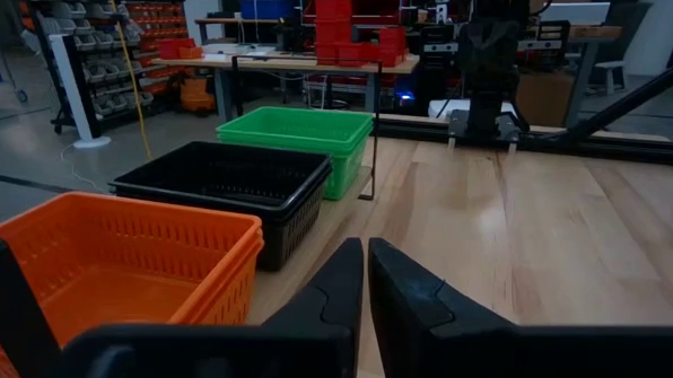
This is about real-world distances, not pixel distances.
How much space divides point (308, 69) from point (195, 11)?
3.63 meters

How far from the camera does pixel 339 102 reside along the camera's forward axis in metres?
3.88

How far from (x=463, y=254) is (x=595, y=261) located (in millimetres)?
135

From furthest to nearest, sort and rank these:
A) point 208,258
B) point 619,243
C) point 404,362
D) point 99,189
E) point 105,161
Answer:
point 105,161 → point 99,189 → point 619,243 → point 208,258 → point 404,362

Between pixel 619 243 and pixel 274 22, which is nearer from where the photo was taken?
pixel 619 243

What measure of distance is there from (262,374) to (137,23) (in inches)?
197.04

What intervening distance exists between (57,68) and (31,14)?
1.505 feet

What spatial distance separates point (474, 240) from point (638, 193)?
296 mm

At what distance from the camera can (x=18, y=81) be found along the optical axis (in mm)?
4747

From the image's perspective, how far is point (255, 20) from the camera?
168.88 inches

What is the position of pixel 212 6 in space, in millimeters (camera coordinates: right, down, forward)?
(-1699, -2512, 5020)

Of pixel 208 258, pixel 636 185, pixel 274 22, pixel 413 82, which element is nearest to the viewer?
pixel 208 258

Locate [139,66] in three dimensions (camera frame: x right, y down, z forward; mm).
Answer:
(-2250, -1404, 4160)

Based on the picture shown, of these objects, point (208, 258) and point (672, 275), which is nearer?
point (208, 258)

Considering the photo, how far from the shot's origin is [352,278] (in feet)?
0.25

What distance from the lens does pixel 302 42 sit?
328.4cm

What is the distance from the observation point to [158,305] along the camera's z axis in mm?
251

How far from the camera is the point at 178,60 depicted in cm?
263.5

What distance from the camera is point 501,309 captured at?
31.2 cm

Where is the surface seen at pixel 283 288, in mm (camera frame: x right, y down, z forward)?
(-40, 76, 277)

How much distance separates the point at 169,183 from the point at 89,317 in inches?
5.57

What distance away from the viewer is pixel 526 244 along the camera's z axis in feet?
1.31

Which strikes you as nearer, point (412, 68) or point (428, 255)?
point (428, 255)
